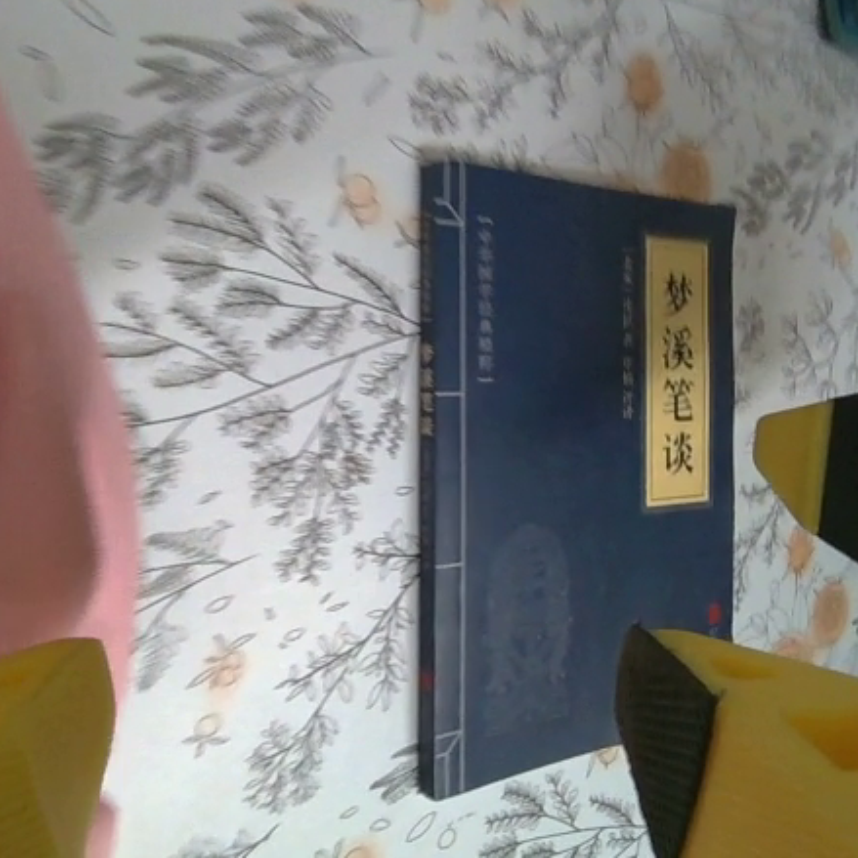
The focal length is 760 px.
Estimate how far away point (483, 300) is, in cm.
22.4
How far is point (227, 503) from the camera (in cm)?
19.3
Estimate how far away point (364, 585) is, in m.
0.214
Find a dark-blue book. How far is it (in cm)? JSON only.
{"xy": [577, 301], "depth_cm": 24.1}
